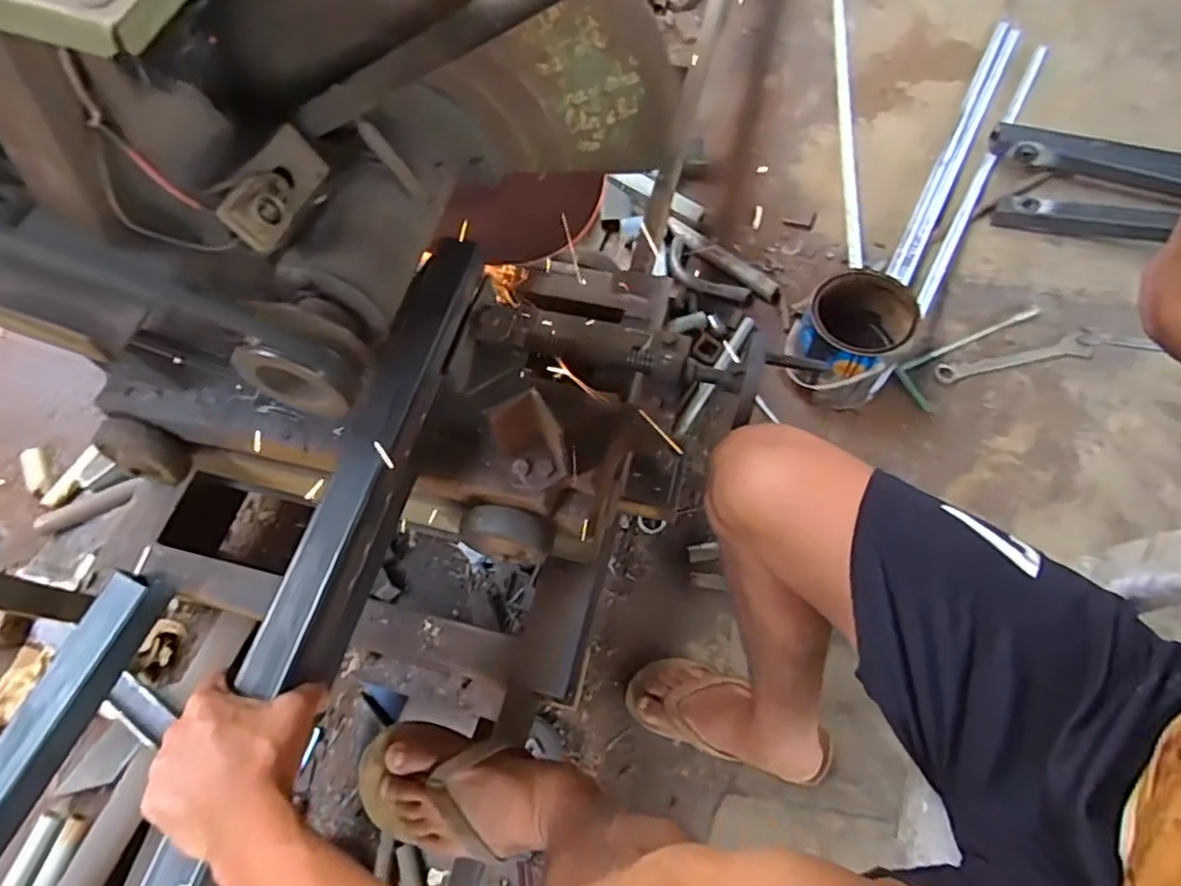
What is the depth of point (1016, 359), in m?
1.079
